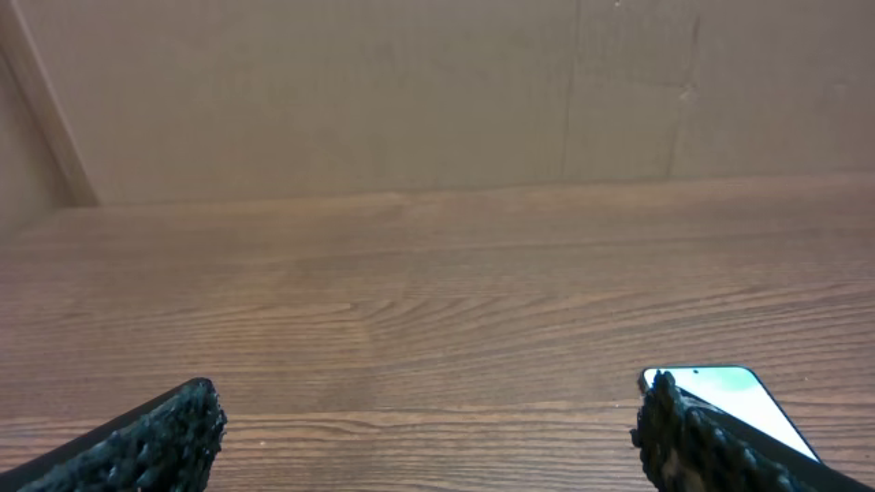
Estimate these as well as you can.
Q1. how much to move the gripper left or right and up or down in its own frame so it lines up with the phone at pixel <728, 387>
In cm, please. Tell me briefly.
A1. You'd move 19.1 cm right and 13.7 cm down.

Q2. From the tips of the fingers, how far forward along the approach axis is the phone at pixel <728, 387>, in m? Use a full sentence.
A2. Counting only the direction the gripper points, the phone at pixel <728, 387> is ahead of the jaw tips by 0.149 m.

